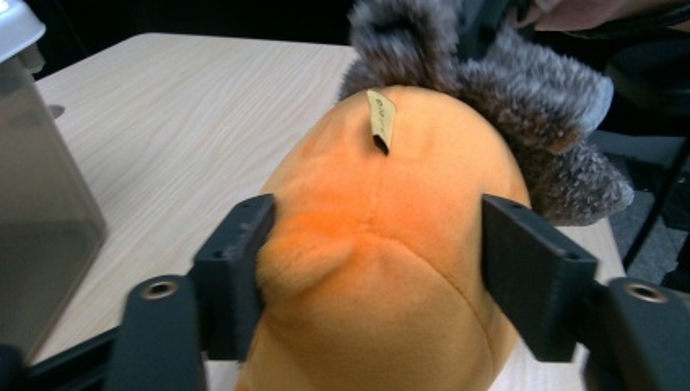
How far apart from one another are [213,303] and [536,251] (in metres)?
0.067

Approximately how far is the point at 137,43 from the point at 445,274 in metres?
0.601

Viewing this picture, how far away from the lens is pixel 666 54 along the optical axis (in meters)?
0.279

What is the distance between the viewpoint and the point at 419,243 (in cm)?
8.1

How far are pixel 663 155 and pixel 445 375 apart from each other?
162.6 cm

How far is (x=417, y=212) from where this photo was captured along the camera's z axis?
0.083m

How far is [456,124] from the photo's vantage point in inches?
3.84

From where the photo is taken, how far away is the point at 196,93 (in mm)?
384

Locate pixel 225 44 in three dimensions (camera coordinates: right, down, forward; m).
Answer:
(-0.168, -0.212, 0.494)

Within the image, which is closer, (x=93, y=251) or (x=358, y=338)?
(x=358, y=338)

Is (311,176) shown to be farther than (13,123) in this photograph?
No

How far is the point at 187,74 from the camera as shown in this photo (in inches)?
16.71

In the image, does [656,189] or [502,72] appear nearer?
[502,72]

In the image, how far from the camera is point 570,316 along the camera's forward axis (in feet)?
0.232

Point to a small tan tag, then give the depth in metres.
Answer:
[379, 118], 0.092 metres

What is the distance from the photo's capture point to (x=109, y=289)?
20.3 centimetres

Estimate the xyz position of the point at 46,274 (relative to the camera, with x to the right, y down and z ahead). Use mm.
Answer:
(-156, 41, 183)
